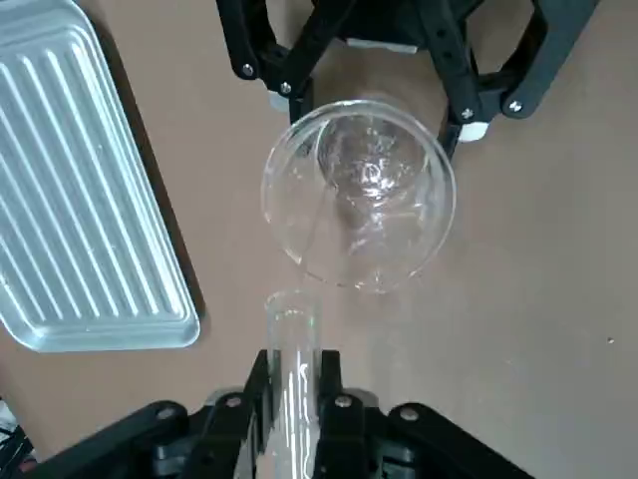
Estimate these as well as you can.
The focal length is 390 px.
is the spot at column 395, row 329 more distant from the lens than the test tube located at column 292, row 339 yep
